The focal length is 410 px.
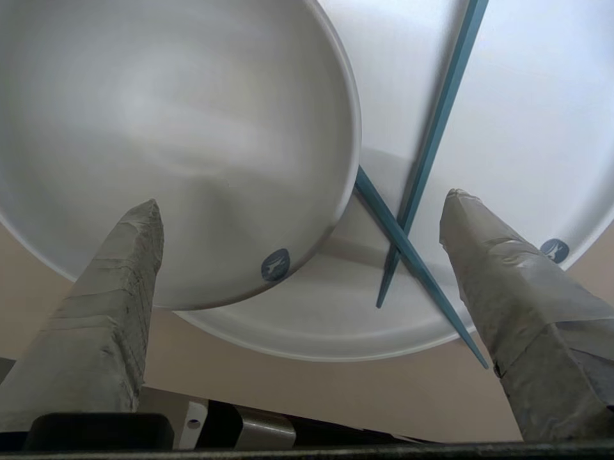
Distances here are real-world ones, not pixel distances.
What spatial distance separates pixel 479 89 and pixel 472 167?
34mm

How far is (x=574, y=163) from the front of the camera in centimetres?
19.0

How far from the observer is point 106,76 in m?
0.134

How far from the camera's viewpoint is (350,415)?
0.911ft

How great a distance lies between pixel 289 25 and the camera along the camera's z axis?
4.44 inches

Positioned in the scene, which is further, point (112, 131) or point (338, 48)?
point (112, 131)

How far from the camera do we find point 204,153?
160 mm

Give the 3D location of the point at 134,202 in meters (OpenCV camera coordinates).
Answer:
(-0.068, -0.011, 0.157)

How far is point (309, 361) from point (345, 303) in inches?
1.53

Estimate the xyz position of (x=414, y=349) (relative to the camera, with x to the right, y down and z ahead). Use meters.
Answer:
(0.058, 0.065, 0.229)

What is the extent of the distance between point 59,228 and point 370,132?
12.6 centimetres

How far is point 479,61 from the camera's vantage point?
167mm

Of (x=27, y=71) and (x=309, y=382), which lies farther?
(x=309, y=382)

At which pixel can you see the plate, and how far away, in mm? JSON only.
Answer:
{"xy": [534, 128], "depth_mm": 182}

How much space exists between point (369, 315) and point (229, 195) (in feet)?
0.358

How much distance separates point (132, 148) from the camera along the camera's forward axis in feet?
0.504

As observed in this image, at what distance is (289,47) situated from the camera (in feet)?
0.403

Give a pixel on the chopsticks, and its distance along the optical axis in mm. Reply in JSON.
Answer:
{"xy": [437, 128], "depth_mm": 173}

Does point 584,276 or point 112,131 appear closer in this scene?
point 112,131
